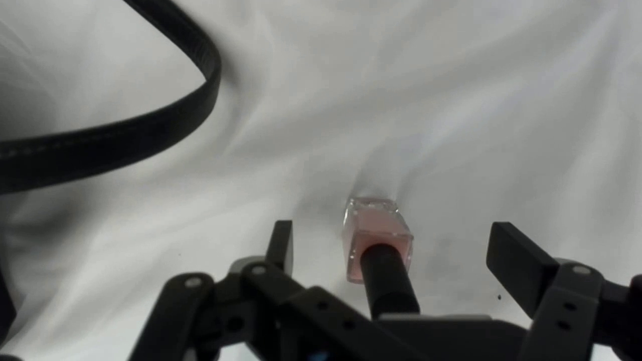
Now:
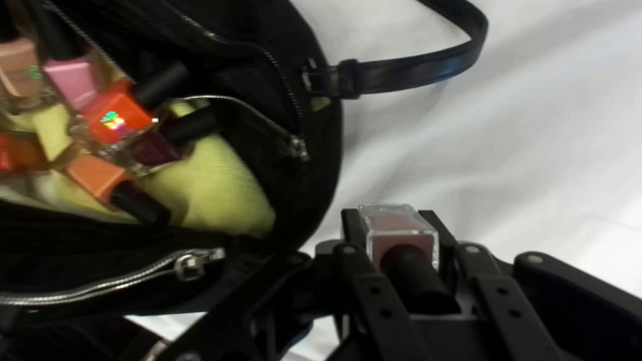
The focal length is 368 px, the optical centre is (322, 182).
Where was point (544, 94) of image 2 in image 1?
[344, 184]
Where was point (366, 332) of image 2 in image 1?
on the gripper
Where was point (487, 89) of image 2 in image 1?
[269, 169]
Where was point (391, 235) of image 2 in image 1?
moved
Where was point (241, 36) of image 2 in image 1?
out of view
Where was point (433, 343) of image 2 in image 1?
on the gripper
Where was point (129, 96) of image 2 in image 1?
out of view
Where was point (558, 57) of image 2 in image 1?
[361, 140]
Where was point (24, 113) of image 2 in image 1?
out of view
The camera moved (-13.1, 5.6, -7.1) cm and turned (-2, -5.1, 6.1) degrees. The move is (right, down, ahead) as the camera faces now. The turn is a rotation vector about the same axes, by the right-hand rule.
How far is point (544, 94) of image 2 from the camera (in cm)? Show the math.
Match in image 1: (344, 184)
Lens distortion: small
With the camera's turn undone = (344, 184) rotated by (2, 5.1, -6.1) degrees = (377, 167)
Shift in x = 377 - 544 = -167 px
Pixels from centre = 377 - 322 = 55 px
Depth = (focal length * move right - pixels from centre * move ahead) / shift = (368 * (-13.1) - 55 * (-7.1)) / (-167) = (-4820.8 - (-390.5)) / (-167) = -4430.3 / (-167) = 26.5 cm
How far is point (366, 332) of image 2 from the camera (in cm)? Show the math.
Match in image 1: it moves with the camera, so can't triangulate
Depth by eye ≈ 8.2 cm
